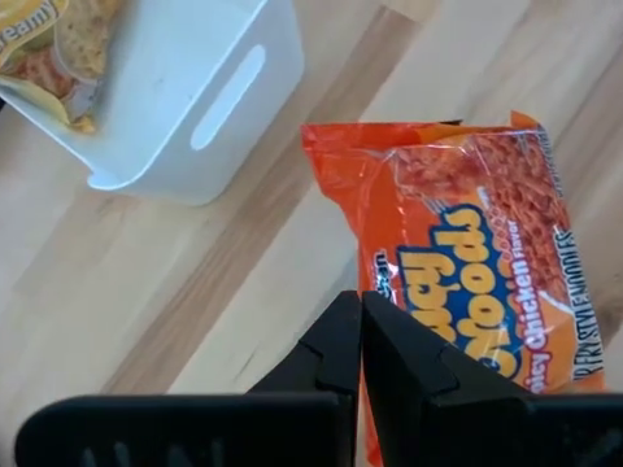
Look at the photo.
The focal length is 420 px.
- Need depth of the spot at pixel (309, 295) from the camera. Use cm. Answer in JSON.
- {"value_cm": 24.0}
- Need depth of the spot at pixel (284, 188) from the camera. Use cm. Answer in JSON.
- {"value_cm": 25.2}
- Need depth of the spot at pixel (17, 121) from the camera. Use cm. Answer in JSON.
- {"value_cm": 30.2}
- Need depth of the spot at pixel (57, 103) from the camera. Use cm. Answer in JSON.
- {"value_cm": 25.4}
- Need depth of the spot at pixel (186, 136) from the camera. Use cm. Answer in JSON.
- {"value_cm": 19.1}
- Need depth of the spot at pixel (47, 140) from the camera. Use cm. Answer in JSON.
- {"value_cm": 29.4}
